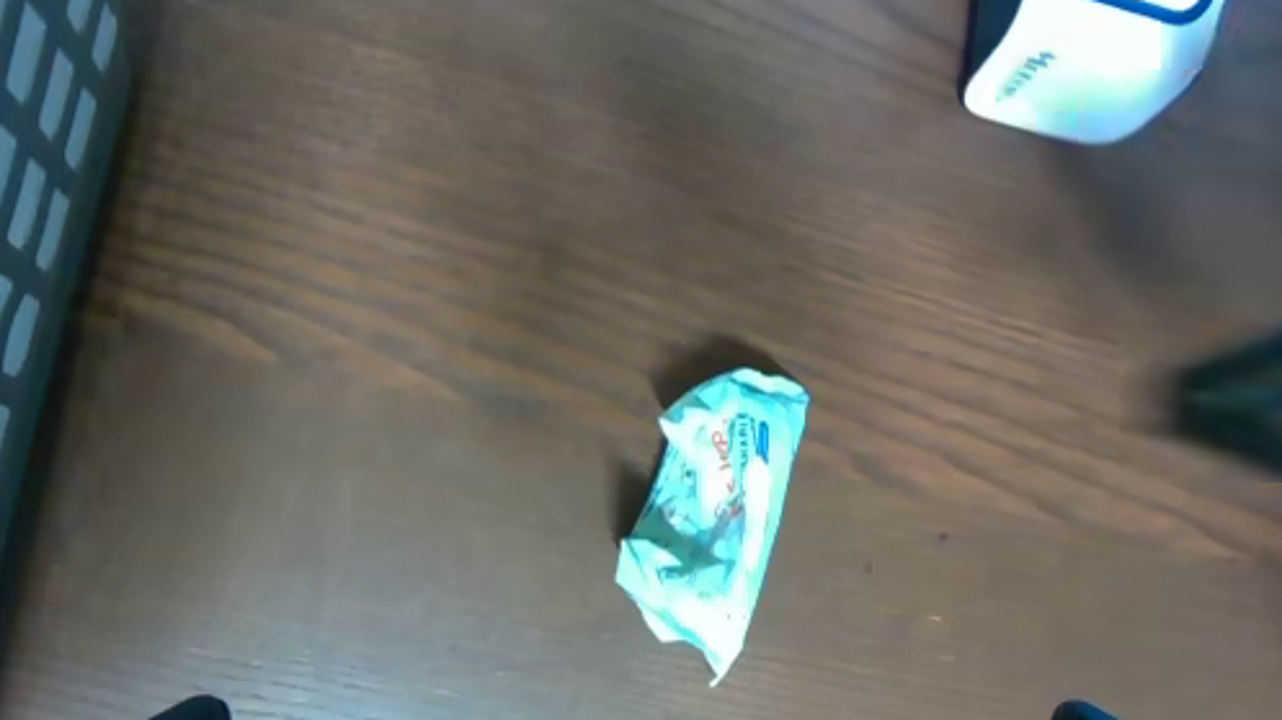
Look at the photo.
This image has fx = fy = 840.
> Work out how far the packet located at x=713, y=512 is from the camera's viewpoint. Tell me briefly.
The depth of the packet located at x=713, y=512 is 32.5 cm.
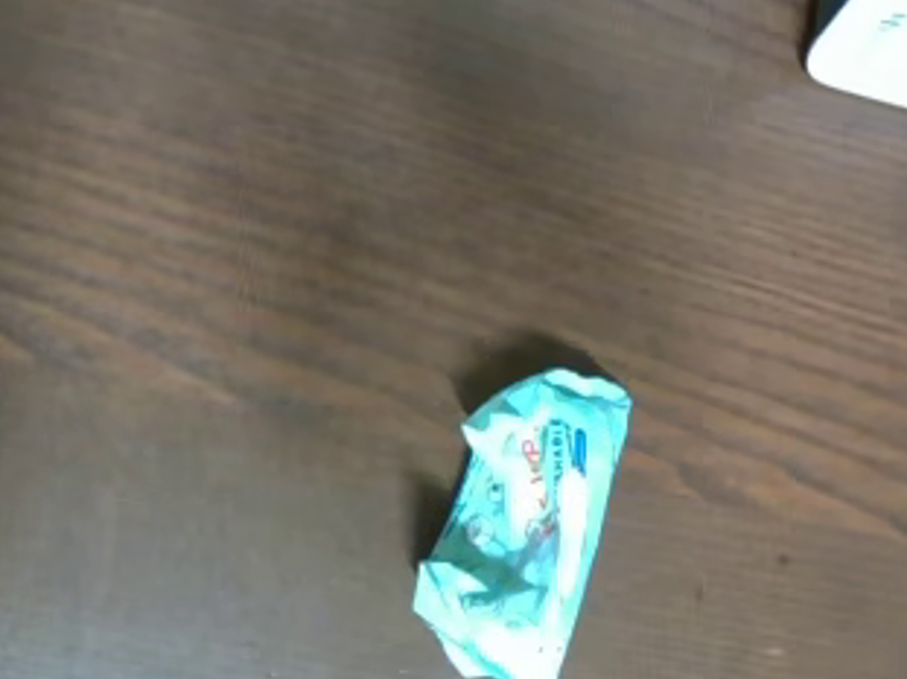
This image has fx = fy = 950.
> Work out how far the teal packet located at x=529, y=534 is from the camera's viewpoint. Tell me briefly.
The depth of the teal packet located at x=529, y=534 is 32.4 cm.
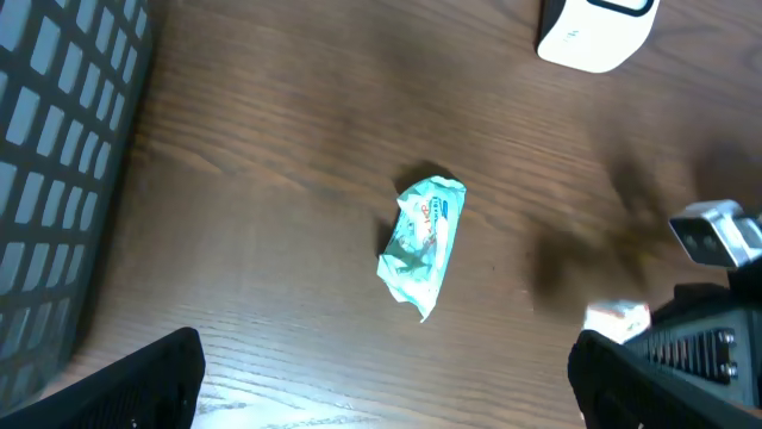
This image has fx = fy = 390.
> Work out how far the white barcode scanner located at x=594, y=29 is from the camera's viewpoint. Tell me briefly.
The depth of the white barcode scanner located at x=594, y=29 is 35.5 cm.
